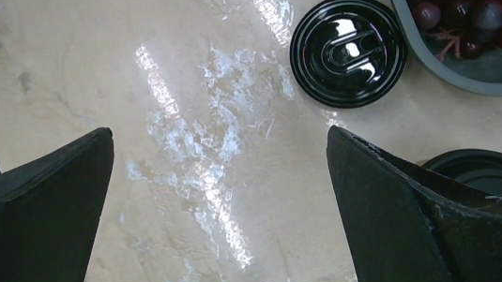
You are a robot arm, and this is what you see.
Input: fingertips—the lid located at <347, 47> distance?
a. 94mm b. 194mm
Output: b
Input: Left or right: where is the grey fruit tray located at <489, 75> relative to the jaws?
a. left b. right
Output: b
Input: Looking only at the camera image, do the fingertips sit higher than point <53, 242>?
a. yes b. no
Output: a
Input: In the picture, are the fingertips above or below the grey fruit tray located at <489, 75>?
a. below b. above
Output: a
